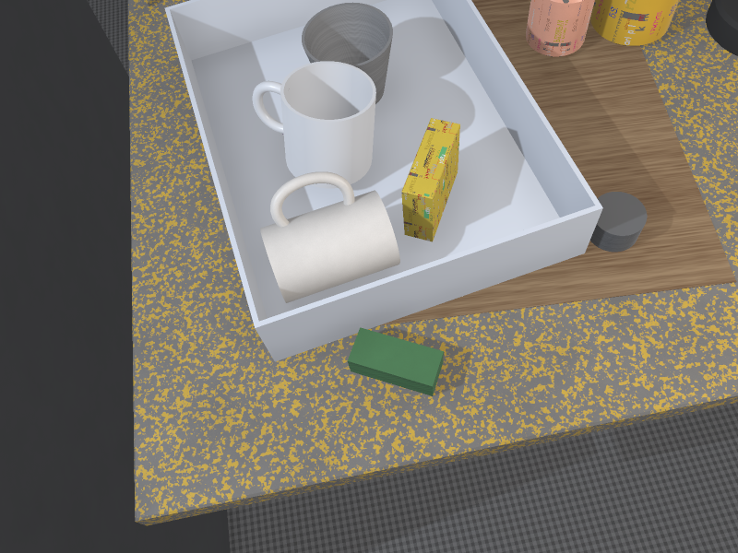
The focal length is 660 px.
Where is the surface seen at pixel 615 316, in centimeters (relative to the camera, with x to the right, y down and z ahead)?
(21.6, 3.5, 57.7)

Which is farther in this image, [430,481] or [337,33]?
[430,481]

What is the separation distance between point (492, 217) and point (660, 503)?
39.45 inches

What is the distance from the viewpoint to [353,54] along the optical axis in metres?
0.720

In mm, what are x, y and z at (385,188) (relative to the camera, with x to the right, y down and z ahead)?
(16, -88, 658)

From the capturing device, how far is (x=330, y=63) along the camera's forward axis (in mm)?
618

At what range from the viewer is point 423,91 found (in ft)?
2.341

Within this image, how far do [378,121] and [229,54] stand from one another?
0.207 meters

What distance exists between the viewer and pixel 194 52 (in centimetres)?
75.9

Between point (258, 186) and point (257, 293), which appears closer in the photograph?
point (257, 293)

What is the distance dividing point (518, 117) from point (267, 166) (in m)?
0.258

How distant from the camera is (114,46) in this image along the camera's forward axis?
2.121m

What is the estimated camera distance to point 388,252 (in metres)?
0.567

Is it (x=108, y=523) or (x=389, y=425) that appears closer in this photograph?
(x=389, y=425)

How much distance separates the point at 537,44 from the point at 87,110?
734mm

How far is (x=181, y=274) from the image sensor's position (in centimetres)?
63.6

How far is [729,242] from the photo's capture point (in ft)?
1.973
